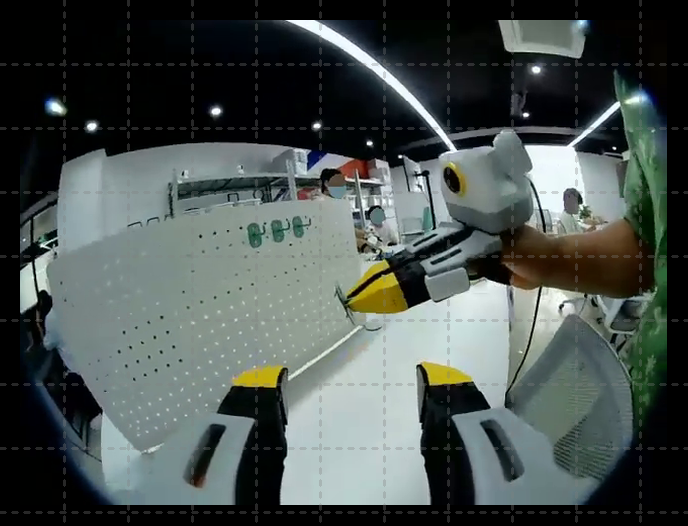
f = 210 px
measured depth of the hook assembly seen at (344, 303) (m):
0.178
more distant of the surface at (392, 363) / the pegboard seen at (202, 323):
surface at (392, 363)
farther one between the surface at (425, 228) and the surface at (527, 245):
surface at (425, 228)
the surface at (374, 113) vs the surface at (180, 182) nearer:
surface at (180, 182)
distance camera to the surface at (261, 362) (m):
0.367
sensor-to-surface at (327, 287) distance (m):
0.513
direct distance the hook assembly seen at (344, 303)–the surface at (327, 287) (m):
0.339
